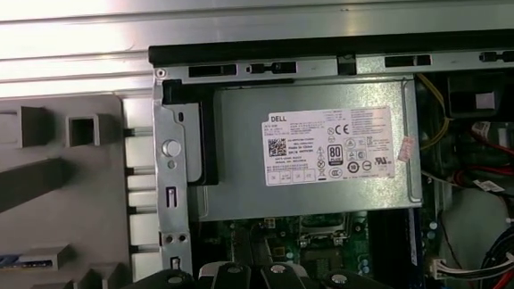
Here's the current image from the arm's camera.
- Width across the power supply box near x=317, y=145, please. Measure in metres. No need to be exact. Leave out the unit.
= 0.08
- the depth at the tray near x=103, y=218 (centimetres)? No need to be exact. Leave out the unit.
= 36
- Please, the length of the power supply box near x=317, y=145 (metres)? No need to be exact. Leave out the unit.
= 0.11
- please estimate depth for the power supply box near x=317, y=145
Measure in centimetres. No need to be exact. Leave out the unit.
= 21
